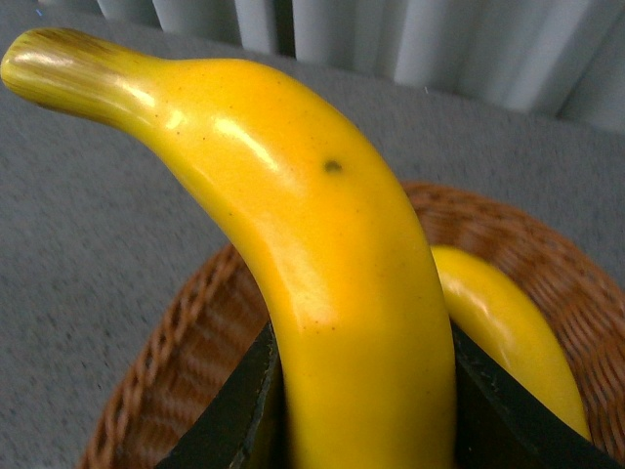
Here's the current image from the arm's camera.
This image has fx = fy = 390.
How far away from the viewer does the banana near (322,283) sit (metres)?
Approximately 0.070 m.

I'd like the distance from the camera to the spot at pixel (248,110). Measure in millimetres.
About 75 mm from the camera.

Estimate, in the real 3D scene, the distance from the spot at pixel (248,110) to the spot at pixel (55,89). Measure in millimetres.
Somewhere around 48 mm.

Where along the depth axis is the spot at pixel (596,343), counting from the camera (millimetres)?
Roughly 206 mm.

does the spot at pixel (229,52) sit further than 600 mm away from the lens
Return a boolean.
False

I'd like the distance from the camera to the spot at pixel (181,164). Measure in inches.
That's 3.1 in.

